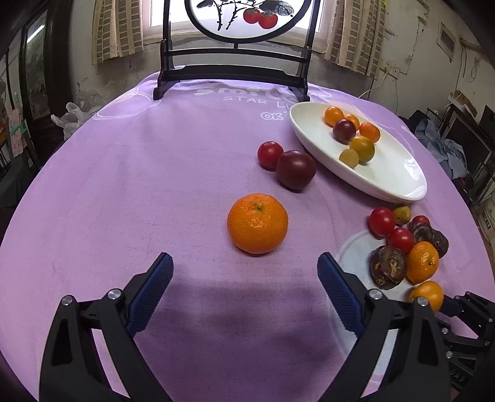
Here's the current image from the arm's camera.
- Edge to edge, how wide is the lone mandarin at (257, 223)? Use millimetres.
- 44 mm
- i need the depth for the lone mandarin at (257, 223)
Use millimetres.
- 126 mm
- Not the pixel distance, the real one: how far is the lone mandarin at (257, 223) from the red tomato at (270, 155)? Use millimetres.
- 102 mm
- Now find how far the black wooden stand at (230, 77) is from the dark plum at (296, 169). Use millimetres.
- 360 mm
- Which one is deeper in the image, the dark plum at (296, 169) or the black wooden stand at (230, 77)?
- the black wooden stand
